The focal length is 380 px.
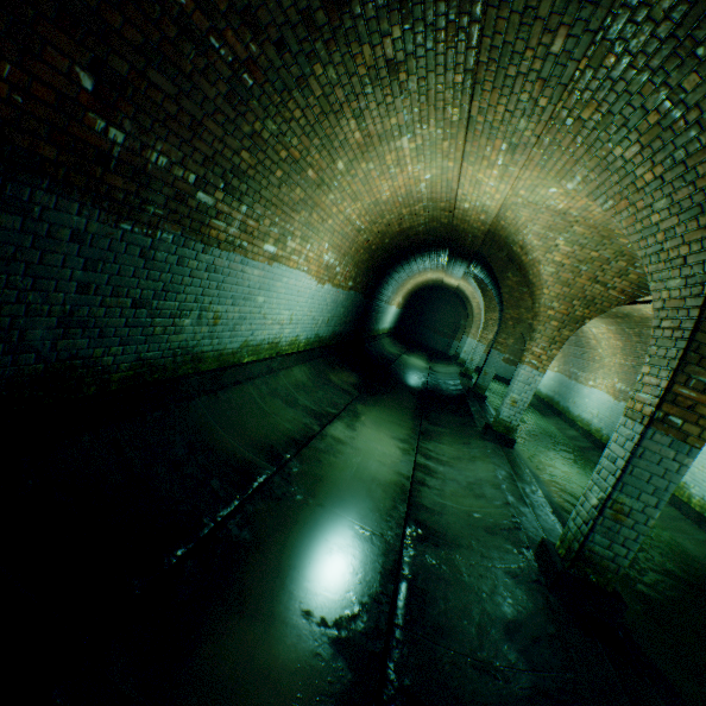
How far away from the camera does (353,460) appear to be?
590 cm

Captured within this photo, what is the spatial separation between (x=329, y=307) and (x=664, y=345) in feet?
22.1

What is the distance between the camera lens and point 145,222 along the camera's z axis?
3.09 m

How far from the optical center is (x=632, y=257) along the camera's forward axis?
6.53 m

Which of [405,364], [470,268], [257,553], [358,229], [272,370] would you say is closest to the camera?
[257,553]

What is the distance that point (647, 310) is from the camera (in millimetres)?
9906

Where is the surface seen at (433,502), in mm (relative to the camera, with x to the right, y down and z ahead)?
(1107, 2064, 5290)

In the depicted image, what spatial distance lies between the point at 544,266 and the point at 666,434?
4.81m

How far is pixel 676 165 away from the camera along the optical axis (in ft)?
10.3

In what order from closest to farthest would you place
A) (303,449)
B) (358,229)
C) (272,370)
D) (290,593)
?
(290,593) < (303,449) < (272,370) < (358,229)

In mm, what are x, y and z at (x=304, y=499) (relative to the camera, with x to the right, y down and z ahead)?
(-558, 1692, 4392)

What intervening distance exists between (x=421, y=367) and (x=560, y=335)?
11532 millimetres

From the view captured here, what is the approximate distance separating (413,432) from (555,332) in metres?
3.69

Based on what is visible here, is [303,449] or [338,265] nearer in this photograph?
[303,449]

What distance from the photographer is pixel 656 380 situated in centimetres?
354

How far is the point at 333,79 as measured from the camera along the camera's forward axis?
363 centimetres

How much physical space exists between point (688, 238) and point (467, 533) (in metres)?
3.79

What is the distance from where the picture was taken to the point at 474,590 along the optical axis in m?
3.70

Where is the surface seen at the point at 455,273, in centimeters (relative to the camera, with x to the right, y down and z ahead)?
(462, -357, 1716)

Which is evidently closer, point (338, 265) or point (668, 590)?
point (668, 590)

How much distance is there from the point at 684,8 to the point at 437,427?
25.7 ft

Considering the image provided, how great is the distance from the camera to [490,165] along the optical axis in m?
5.37
